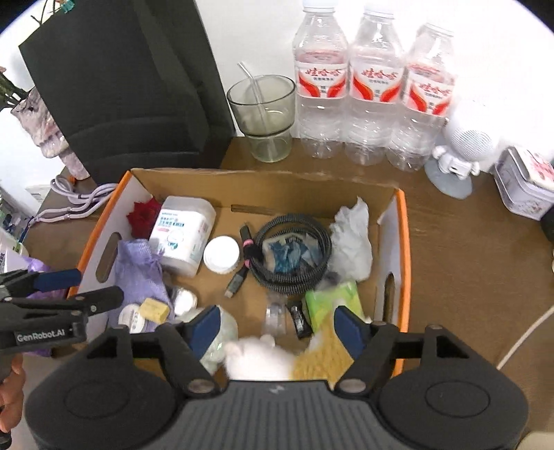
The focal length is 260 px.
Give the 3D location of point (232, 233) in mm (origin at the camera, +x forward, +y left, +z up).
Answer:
(302, 55, 20)

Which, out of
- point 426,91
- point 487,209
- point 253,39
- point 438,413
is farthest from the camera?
point 487,209

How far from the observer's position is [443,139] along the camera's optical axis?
25.9 cm

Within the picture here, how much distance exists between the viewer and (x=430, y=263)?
0.862 ft

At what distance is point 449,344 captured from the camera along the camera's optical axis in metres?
0.071

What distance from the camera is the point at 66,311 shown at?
0.410 feet

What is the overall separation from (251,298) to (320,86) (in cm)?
24.4

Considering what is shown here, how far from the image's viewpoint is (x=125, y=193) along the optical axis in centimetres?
28.2

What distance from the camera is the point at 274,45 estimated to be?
0.245 m

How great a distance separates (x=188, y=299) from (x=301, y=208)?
160mm

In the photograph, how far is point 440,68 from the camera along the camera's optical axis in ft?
0.603

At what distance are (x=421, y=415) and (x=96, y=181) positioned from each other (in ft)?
1.711

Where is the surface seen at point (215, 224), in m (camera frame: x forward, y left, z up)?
(0.310, 0.078, 0.032)

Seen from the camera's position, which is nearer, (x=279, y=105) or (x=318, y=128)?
(x=279, y=105)

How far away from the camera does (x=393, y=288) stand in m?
0.211

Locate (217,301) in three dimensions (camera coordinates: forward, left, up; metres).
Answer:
(0.269, 0.066, -0.056)

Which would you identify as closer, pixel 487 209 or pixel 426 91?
pixel 426 91

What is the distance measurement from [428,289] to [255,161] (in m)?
0.288

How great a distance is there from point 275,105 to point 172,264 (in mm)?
213

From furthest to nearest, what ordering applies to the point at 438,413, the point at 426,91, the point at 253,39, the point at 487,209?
the point at 487,209, the point at 253,39, the point at 426,91, the point at 438,413

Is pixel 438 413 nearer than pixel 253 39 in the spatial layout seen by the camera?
Yes

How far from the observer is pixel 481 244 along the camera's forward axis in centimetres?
26.3

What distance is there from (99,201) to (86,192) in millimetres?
103
